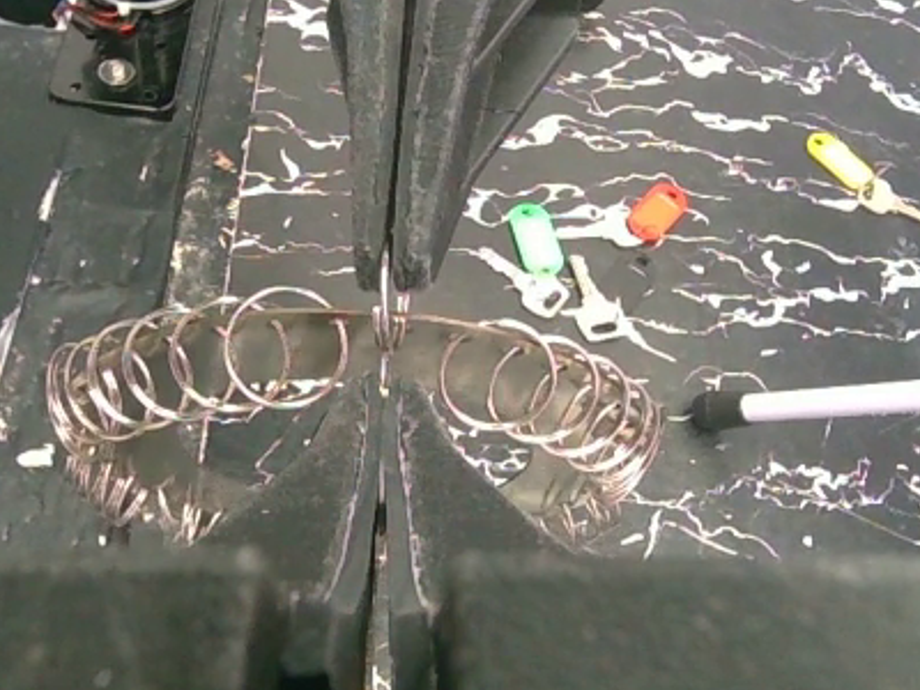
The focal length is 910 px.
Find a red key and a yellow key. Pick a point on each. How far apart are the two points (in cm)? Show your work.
Red key: pixel (656, 212), depth: about 52.1 cm
Yellow key: pixel (831, 152), depth: about 57.5 cm
Difference in the image plane: about 13.5 cm
Depth difference = 57.5 - 52.1 = 5.4 cm
Total distance = sqrt(difference in the image plane^2 + depth difference^2) = sqrt(13.5^2 + 5.4^2) = 14.5 cm
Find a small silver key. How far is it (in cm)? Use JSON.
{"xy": [601, 316], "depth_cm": 47.7}
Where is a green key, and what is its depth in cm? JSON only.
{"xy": [534, 233], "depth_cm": 49.7}
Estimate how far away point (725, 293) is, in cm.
50.2
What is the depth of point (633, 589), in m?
0.032
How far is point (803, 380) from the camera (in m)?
0.479
